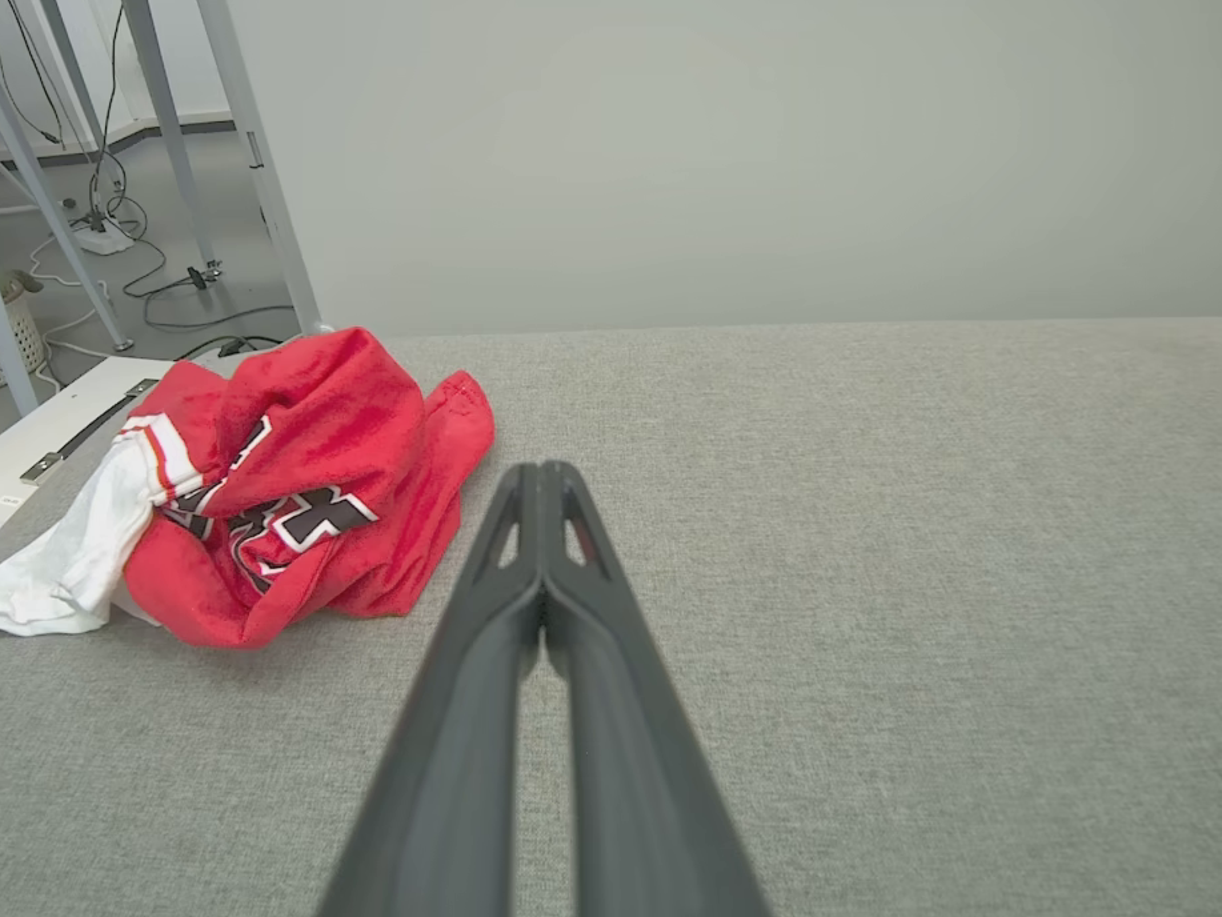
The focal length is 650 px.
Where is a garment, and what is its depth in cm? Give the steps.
Location: (335, 459)
Endpoints: (277, 349), (332, 607)
Span in the image = sqrt((332 - 277)^2 + (607 - 349)^2) = 264 px
True span ≈ 10.4 cm
Depth = focal length * true span / span in the image = 650 * 10.4 / 264 = 25.6 cm
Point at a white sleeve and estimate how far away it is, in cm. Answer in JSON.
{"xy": [104, 519], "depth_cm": 25.9}
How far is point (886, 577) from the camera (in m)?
0.259
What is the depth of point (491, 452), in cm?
34.4
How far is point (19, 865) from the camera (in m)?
0.209
